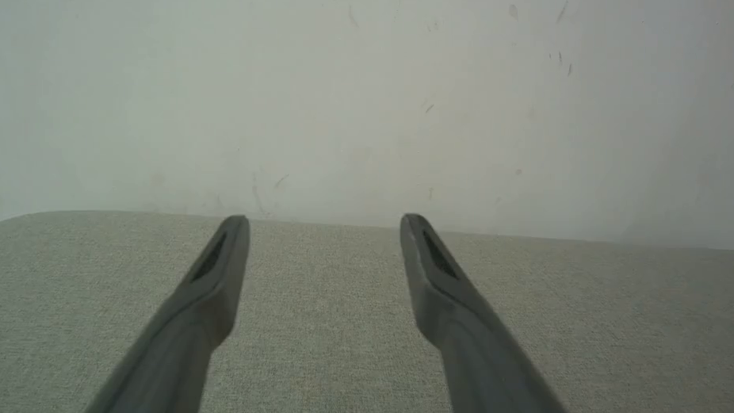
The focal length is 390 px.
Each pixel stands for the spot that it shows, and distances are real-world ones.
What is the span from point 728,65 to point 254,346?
2.277 feet

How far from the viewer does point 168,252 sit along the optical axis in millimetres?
372

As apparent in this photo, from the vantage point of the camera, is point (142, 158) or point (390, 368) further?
point (142, 158)

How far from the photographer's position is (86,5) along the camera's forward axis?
1.417ft

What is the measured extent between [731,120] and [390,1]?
532 millimetres

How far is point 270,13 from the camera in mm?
457

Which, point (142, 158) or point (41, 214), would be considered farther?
point (142, 158)

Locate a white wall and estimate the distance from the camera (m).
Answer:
(341, 54), 0.489 m

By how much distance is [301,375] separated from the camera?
258 millimetres

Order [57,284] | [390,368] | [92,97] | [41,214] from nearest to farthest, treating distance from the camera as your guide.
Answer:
1. [390,368]
2. [57,284]
3. [41,214]
4. [92,97]

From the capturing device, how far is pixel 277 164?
56.1 cm

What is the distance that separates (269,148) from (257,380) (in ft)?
1.186

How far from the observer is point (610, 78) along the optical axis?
20.93 inches

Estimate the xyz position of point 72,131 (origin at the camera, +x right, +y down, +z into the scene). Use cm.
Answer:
(-41.9, -10.4, 51.2)

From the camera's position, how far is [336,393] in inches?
9.86

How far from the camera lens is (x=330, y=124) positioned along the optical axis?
0.536 meters

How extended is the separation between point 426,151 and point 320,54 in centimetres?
20.2

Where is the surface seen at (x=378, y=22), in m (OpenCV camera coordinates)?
(0.014, -0.231, 0.473)
